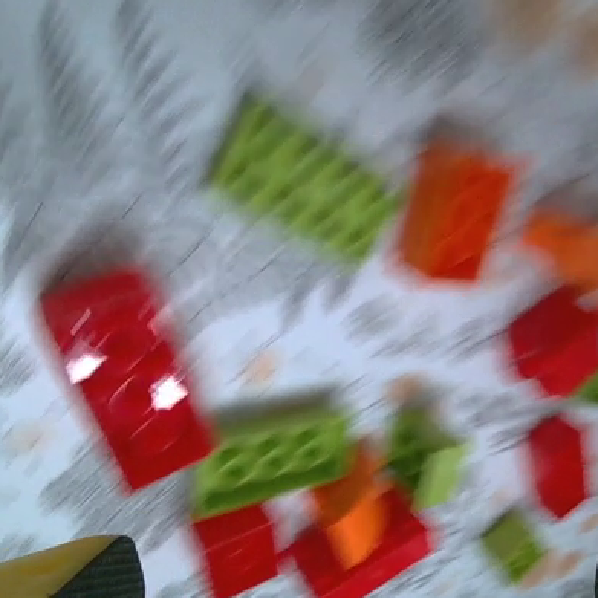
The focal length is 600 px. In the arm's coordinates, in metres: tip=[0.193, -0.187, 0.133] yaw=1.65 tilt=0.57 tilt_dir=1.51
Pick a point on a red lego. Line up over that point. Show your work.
Red lego: pixel (104, 323)
Going straight down, the gripper lands at: (170, 314)
Gap right in the image ≈ -0.018 m
Gap up in the image ≈ 0.002 m
Image right, in the arm's axes = (cos(yaw), sin(yaw)) = (cos(1.65), sin(1.65)) = (-0.079, 0.997)
Image up, in the arm's axes = (-sin(yaw), cos(yaw)) = (-0.997, -0.079)
Move = gap right · image right + gap up · image up = -0.018 · (-0.079, 0.997) + 0.002 · (-0.997, -0.079) = (-0.001, -0.018) m
New position = tip + move = (0.193, -0.187) + (-0.001, -0.018) = (0.192, -0.205) m
Distance to move = √((-0.001)² + (-0.018)²) = 0.018 m
Lined up before moving (within 0.02 m)? 0.018 < 0.02, so yes
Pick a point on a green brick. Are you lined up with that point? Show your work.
Green brick: pixel (295, 178)
Going straight down, the gripper lands at: (170, 314)
Gap right in the image ≈ 0.047 m
Gap up in the image ≈ 0.029 m
Image right, in the arm's axes = (cos(yaw), sin(yaw)) = (cos(1.65), sin(1.65)) = (-0.079, 0.997)
Image up, in the arm's axes = (-sin(yaw), cos(yaw)) = (-0.997, -0.079)
Move = gap right · image right + gap up · image up = 0.047 · (-0.079, 0.997) + 0.029 · (-0.997, -0.079) = (-0.033, 0.045) m
New position = tip + move = (0.193, -0.187) + (-0.033, 0.045) = (0.160, -0.142) m
Distance to move = √((-0.033)² + 0.045²) = 0.056 m
Lined up (within 0.02 m)? 0.056 ≥ 0.02, so no
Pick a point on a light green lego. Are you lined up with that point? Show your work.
Light green lego: pixel (513, 548)
Going straight down, the gripper lands at: (170, 314)
Gap right in the image ≈ 0.165 m
Gap up in the image ≈ -0.201 m
Image right, in the arm's axes = (cos(yaw), sin(yaw)) = (cos(1.65), sin(1.65)) = (-0.079, 0.997)
Image up, in the arm's axes = (-sin(yaw), cos(yaw)) = (-0.997, -0.079)
Move = gap right · image right + gap up · image up = 0.165 · (-0.079, 0.997) + (-0.201) · (-0.997, -0.079) = (0.187, 0.180) m
New position = tip + move = (0.193, -0.187) + (0.187, 0.180) = (0.380, -0.007) m
Distance to move = √(0.187² + 0.180²) = 0.260 m
Lined up (within 0.02 m)? 0.260 ≥ 0.02, so no
